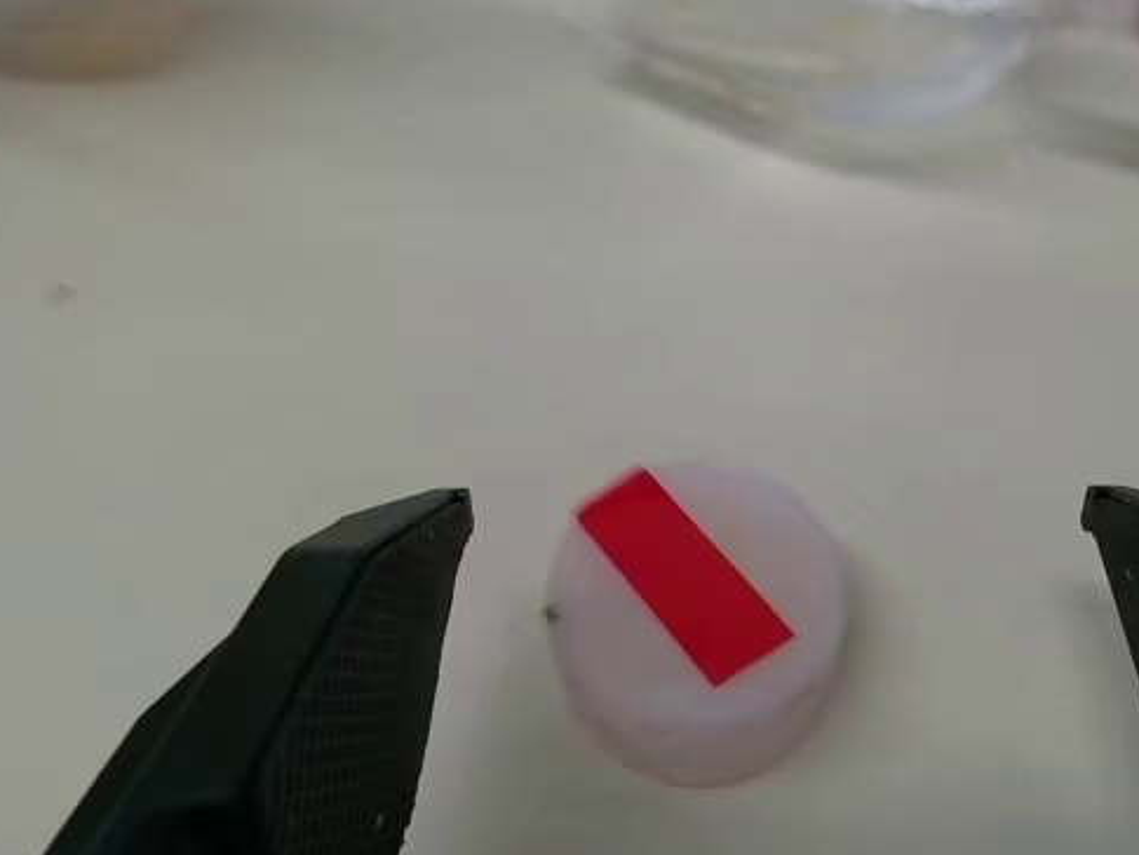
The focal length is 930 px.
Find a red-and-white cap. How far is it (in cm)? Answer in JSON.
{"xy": [701, 595], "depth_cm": 10.8}
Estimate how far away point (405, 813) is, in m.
0.078
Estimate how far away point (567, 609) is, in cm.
10.7
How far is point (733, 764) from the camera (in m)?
0.105
